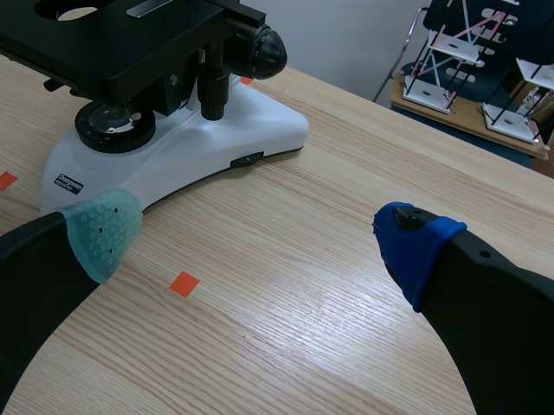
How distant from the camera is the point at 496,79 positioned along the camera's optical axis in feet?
3.662

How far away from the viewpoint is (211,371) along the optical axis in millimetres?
264

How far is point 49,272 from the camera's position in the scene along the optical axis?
84mm

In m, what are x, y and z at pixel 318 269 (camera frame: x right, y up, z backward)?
(0.035, -0.063, -0.336)

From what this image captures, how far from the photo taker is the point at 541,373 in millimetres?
63

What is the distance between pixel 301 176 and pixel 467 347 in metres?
0.334

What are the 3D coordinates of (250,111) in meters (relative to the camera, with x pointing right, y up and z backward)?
(-0.036, 0.105, -0.381)

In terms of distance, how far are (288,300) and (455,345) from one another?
23.3 cm

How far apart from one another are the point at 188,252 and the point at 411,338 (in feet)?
0.732

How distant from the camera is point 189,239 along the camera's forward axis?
33.1cm

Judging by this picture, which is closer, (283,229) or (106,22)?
(106,22)

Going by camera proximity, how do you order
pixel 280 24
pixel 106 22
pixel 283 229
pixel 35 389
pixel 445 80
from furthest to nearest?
1. pixel 280 24
2. pixel 445 80
3. pixel 283 229
4. pixel 35 389
5. pixel 106 22

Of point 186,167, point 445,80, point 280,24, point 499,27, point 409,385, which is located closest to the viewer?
point 409,385

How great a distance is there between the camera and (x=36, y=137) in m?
0.371

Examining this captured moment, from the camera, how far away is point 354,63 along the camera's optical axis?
4.460 feet

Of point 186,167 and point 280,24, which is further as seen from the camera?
point 280,24

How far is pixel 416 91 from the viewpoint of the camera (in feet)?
3.612

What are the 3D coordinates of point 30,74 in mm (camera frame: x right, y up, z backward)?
(-324, 169, -430)

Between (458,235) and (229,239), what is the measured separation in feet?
0.884

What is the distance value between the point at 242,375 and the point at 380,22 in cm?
131.5

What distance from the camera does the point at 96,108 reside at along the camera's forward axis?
0.969ft

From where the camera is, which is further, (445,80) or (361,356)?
(445,80)

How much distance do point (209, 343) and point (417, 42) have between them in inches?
52.33
